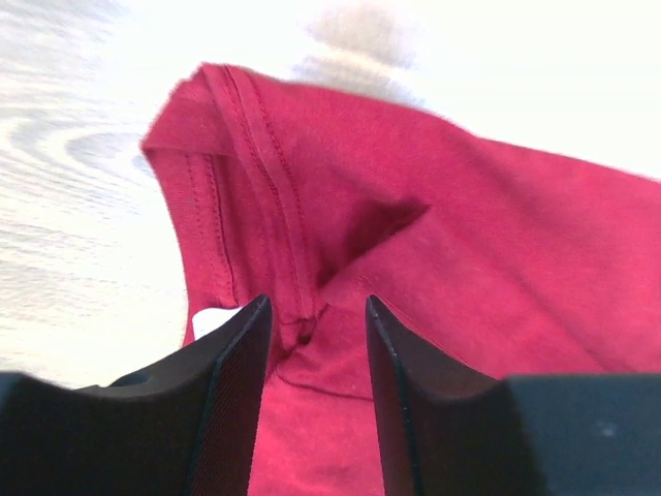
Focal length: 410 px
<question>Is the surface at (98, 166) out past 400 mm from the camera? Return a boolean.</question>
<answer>false</answer>
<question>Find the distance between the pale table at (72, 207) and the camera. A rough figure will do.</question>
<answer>roughly 171 mm</answer>
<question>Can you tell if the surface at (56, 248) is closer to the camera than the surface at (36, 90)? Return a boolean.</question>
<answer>false</answer>
